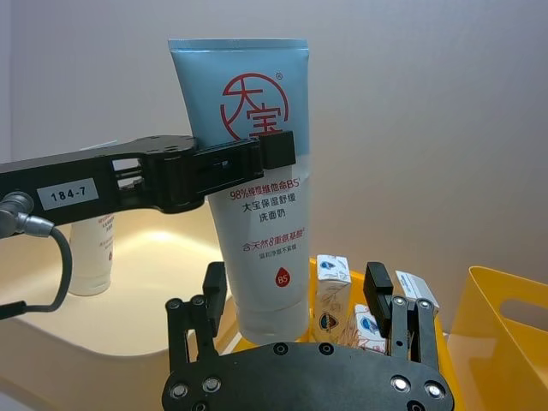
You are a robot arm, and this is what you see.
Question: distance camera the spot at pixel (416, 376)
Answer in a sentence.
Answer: The spot at pixel (416, 376) lies at roughly 4.3 inches from the camera.

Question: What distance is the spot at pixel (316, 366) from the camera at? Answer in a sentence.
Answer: From the look of it, the spot at pixel (316, 366) is 4.4 inches from the camera.

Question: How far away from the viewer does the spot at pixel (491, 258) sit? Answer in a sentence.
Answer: From the lens, the spot at pixel (491, 258) is about 17.6 inches away.

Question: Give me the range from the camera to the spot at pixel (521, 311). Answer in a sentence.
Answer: Looking through the camera, the spot at pixel (521, 311) is about 17.7 inches away.

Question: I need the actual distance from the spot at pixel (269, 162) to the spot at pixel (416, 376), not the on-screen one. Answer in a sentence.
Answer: The 3D distance between the spot at pixel (269, 162) and the spot at pixel (416, 376) comes to 4.4 inches.

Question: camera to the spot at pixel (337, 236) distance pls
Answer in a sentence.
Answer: From the look of it, the spot at pixel (337, 236) is 20.0 inches from the camera.

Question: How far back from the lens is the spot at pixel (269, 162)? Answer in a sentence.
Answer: Seen from the camera, the spot at pixel (269, 162) lies at a depth of 6.8 inches.

